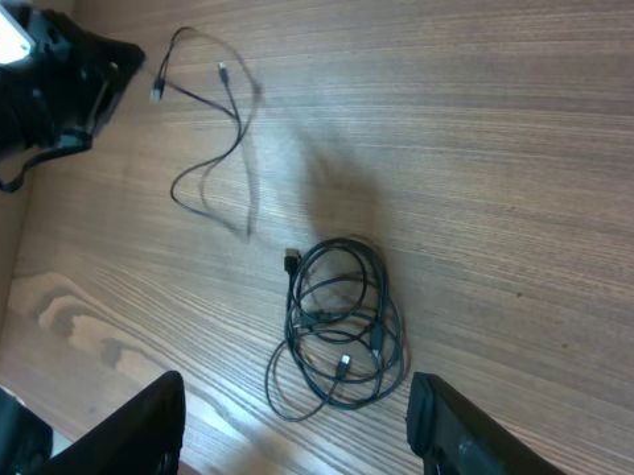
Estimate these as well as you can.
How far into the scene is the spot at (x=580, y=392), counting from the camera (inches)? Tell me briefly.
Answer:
It's roughly 14.2 in from the lens.
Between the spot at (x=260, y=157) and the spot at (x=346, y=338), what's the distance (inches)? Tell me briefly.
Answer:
About 9.7 in, straight-line.
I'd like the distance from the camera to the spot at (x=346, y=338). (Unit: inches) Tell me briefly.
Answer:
Looks like 18.1 in.
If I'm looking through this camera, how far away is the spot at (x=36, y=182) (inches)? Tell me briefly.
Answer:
30.5 in.
